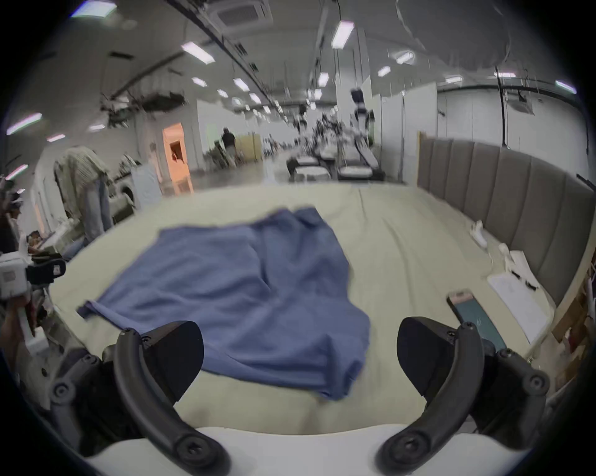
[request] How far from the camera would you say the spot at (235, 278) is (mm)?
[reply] 320 millimeters.
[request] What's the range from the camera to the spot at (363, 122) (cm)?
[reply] Approximately 196.5 centimeters.
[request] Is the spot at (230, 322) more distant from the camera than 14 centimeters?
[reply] Yes
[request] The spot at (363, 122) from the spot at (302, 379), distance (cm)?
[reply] roughly 266.5 centimeters
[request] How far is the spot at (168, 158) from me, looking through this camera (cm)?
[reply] Looks like 583.4 centimeters.
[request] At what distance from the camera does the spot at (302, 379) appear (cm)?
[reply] Maybe 17.8 centimeters.
